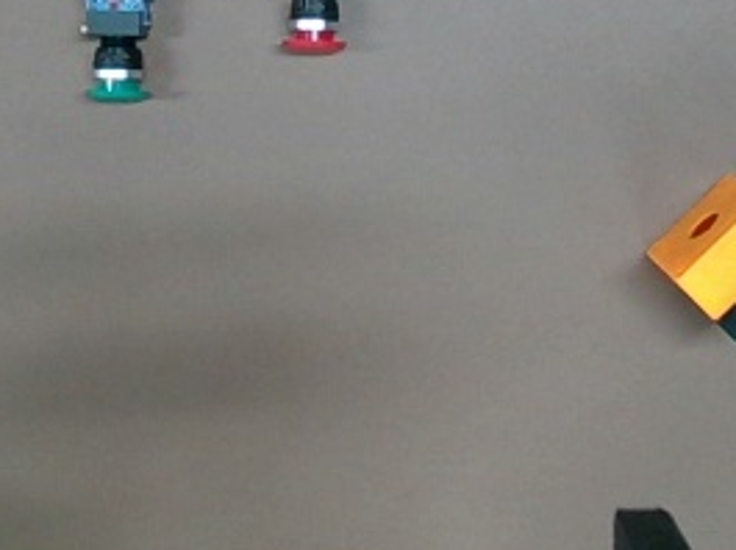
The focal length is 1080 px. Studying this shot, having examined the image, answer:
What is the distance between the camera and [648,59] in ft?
2.136

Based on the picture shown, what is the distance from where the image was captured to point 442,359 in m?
0.702

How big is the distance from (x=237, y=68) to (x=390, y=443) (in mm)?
261

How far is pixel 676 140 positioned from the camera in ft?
2.174

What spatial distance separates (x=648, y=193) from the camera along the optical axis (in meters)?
0.671

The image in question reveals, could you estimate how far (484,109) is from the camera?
0.661 meters

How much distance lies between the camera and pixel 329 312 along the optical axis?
27.39 inches

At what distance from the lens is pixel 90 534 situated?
28.98 inches

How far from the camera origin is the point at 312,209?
0.679 meters

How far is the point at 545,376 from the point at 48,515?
0.339 m

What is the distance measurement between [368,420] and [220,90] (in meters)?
0.233

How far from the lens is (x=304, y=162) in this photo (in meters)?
0.672

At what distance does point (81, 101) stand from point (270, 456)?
26.0cm

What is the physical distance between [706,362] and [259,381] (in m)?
0.287

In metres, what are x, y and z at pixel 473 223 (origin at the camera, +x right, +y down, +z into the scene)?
(0.066, -0.034, 0.679)

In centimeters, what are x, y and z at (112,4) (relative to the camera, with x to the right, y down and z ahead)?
(-15.1, -16.0, 62.2)

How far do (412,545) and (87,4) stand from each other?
0.405m

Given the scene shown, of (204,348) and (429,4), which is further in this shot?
(204,348)

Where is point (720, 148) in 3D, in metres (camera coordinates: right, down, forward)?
(0.219, -0.079, 0.663)
